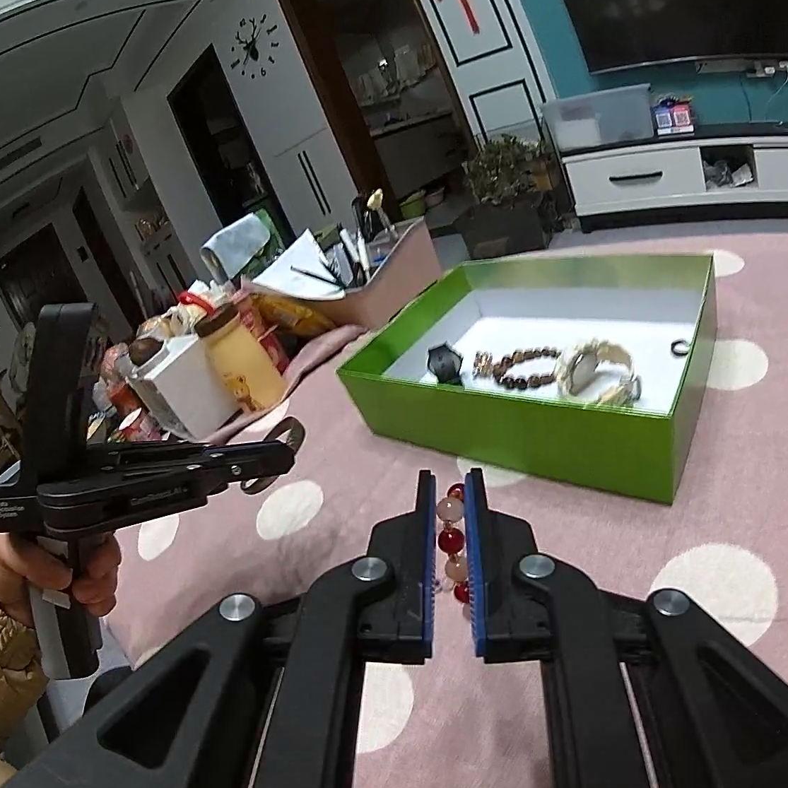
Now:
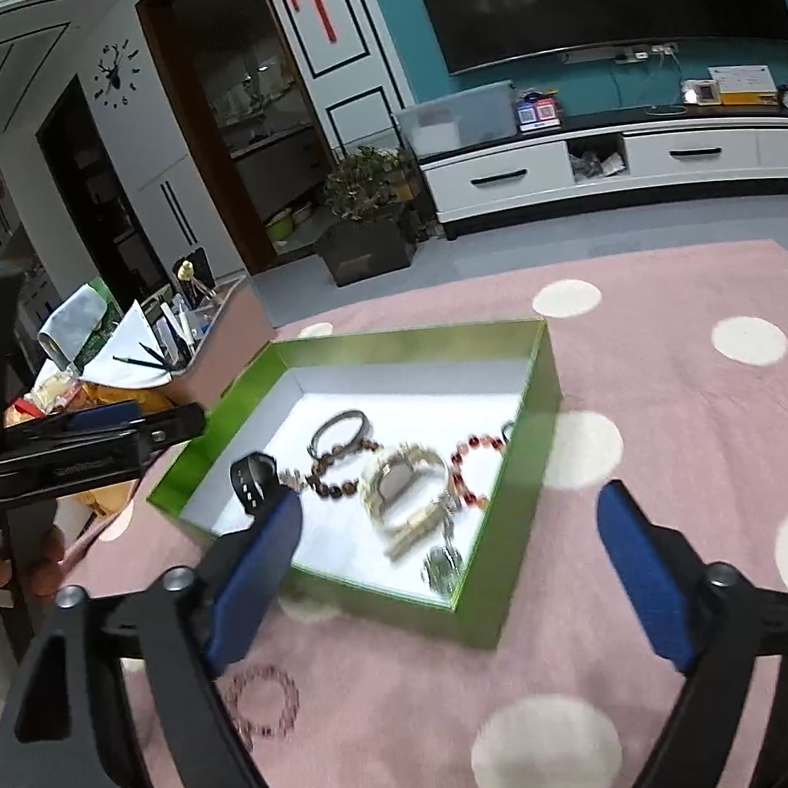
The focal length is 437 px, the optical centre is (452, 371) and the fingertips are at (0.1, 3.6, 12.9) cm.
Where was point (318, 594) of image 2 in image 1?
[503, 462]
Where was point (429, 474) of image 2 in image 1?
[609, 374]
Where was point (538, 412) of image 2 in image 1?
[703, 333]
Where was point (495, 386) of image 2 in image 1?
[662, 314]
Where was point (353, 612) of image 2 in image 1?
[538, 475]
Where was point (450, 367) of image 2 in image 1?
[626, 294]
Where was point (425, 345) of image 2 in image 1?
[600, 276]
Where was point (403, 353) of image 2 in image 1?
[586, 279]
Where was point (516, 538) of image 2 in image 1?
[691, 418]
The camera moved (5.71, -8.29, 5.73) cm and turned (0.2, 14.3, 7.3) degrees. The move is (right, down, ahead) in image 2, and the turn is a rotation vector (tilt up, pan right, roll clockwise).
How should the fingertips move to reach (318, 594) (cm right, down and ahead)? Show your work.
In image 1: (503, 462)
Lens distortion: too large to triangulate
Depth by eye ≈ 22.3 cm
Right of the camera ≈ -7.9 cm
Down from the camera ≈ 13.1 cm
From the fingertips = (right, down, depth) - fingertips = (-7.9, 13.1, 22.3) - (0.1, 3.6, 12.9) = (-8.0, 9.5, 9.4) cm
If I closed now, would that point be between the fingertips? no
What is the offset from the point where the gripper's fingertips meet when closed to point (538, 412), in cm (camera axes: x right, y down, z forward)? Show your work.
In image 1: (703, 333)
Lens distortion: too large to triangulate
Depth by eye ≈ 26.5 cm
Right of the camera = (x - centre x) × depth / focal length = (538 - 452) × 26.5 / 437 = 5.2 cm
Down from the camera = (y - centre y) × depth / focal length = (412 - 371) × 26.5 / 437 = 2.5 cm
From the fingertips = (right, down, depth) - fingertips = (5.2, 2.5, 26.5) - (0.1, 3.6, 12.9) = (5.1, -1.1, 13.6) cm
If I closed now, would that point be between the fingertips? no
